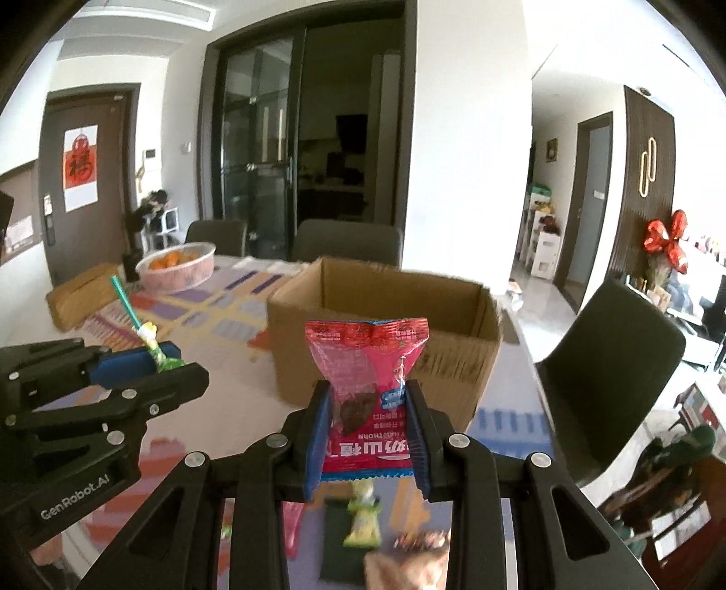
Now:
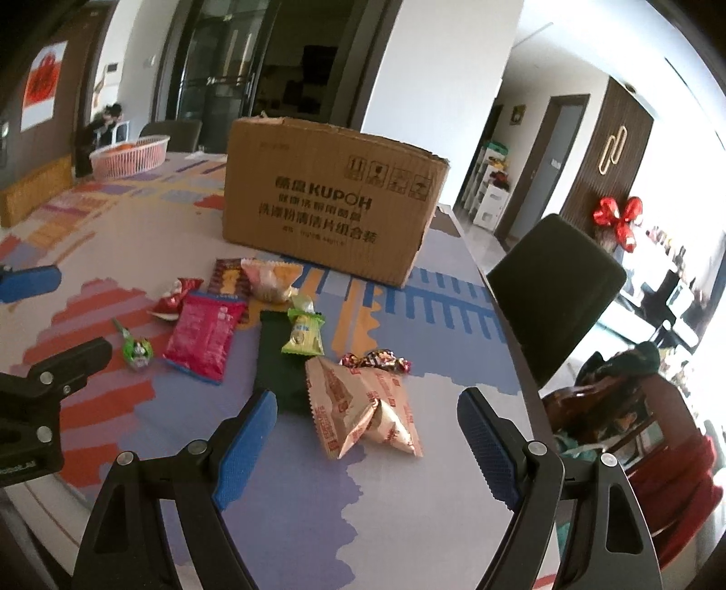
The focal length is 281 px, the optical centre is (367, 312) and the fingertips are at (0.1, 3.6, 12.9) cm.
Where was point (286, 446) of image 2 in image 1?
out of view
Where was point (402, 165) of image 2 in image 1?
[450, 354]
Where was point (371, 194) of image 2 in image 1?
[421, 379]
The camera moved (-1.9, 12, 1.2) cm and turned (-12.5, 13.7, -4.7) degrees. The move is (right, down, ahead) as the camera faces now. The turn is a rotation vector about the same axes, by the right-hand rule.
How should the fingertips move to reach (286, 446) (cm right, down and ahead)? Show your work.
Same point in image 1: out of view, so can't triangulate
Depth by eye: about 15.6 cm
Right of the camera: about -5.0 cm
Down from the camera: about 8.4 cm
From the fingertips = (right, down, depth) - fingertips = (-5.0, 8.4, 15.6) - (0.1, 3.6, 12.9) = (-5.1, 4.8, 2.7) cm
Would the fingertips close on that exact spot? no
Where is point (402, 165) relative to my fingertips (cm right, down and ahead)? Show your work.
Same point in image 1: (450, 354)
Lens distortion: too large to triangulate
Depth by eye: about 23.1 cm
Right of the camera: about 3.2 cm
Down from the camera: about -13.5 cm
From the fingertips = (right, down, depth) - fingertips = (3.2, -13.5, 23.1) - (0.1, 3.6, 12.9) = (3.1, -17.1, 10.2) cm
Would the fingertips close on that exact spot? no
